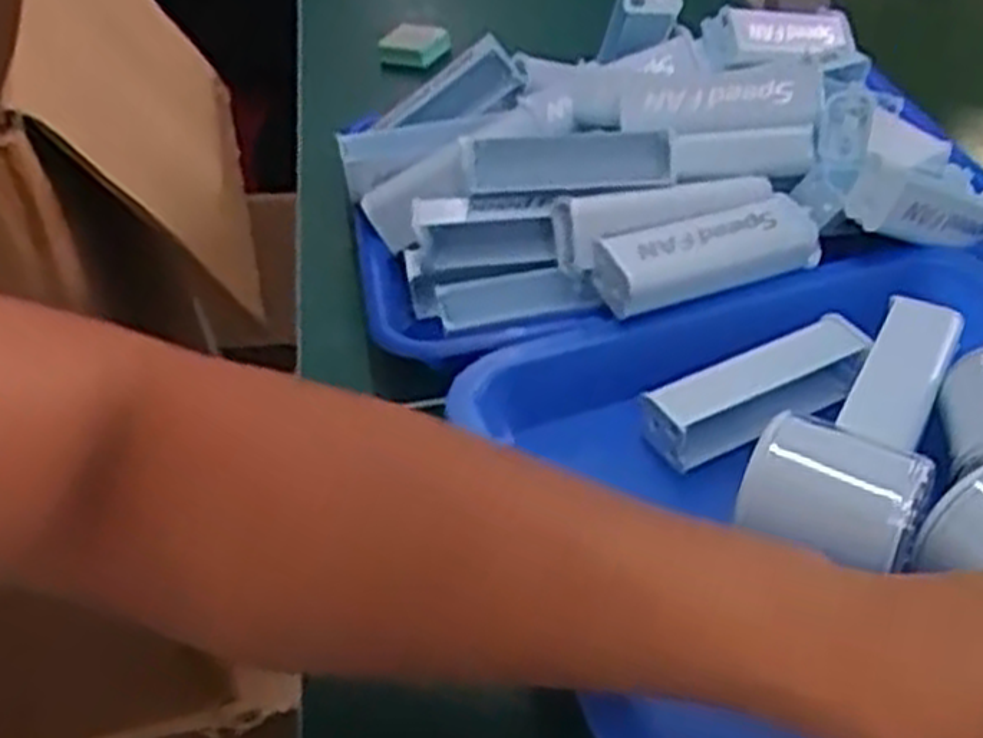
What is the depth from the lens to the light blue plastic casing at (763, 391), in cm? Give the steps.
Opposite edges: (645, 439), (871, 341)
Real span parallel to the image plane ≈ 10.4 cm
Span in the image = sqrt((871 - 645)^2 + (439 - 341)^2) = 246 px
Focal length ≈ 1130 px
Depth = focal length * real span / span in the image = 1130 * 10.4 / 246 = 47.8 cm
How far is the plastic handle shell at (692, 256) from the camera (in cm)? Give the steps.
Opposite edges: (593, 283), (814, 222)
Real span parallel to the image plane ≈ 10.3 cm
Span in the image = sqrt((814 - 593)^2 + (283 - 222)^2) = 229 px
Depth = focal length * real span / span in the image = 1130 * 10.3 / 229 = 50.8 cm
